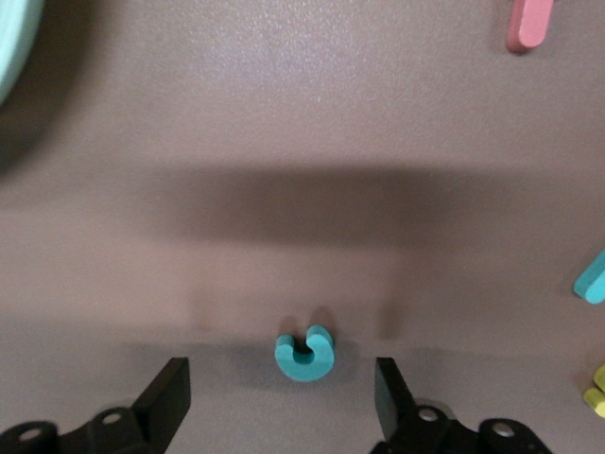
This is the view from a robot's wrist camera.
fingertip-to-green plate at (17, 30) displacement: left: 6.8 cm, up: 12.2 cm and back: 5.5 cm
